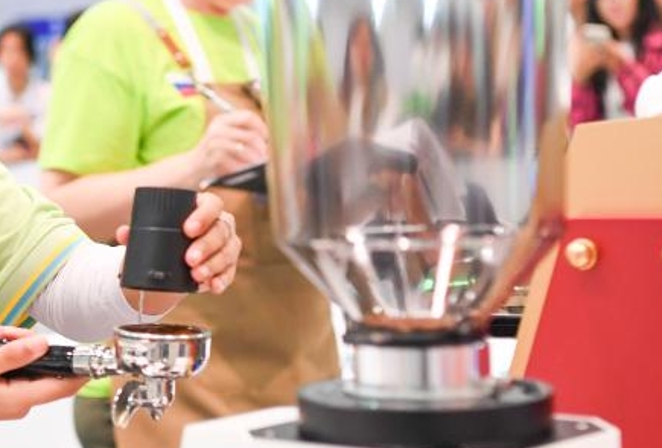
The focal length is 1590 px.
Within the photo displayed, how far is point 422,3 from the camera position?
88cm

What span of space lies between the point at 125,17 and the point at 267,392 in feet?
1.80

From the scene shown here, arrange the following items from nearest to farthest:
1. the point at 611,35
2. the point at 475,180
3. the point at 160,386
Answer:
the point at 475,180 < the point at 160,386 < the point at 611,35

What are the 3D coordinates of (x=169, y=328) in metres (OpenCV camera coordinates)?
(-0.12, 0.08, 1.15)

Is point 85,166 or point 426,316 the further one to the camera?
point 85,166

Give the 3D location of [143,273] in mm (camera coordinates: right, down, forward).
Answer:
(-151, 40, 1276)

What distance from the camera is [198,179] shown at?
2016 mm

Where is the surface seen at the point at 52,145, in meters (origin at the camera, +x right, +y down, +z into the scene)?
(-0.39, -0.11, 2.20)

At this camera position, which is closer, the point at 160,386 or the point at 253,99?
the point at 160,386

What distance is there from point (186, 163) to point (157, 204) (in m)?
0.78

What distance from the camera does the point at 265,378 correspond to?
214 centimetres

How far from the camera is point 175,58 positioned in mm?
2188

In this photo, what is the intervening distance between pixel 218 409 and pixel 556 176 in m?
1.28

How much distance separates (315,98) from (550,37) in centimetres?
13

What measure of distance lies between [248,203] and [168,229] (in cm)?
83

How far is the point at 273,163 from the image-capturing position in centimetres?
92

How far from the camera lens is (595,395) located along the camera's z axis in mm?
1176

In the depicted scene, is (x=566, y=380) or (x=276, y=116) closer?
(x=276, y=116)

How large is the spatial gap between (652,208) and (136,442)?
3.73 feet

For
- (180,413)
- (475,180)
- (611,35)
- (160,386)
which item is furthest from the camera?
(611,35)

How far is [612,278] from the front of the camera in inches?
46.4

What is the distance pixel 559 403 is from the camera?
1197 mm

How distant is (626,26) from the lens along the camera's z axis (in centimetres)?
577
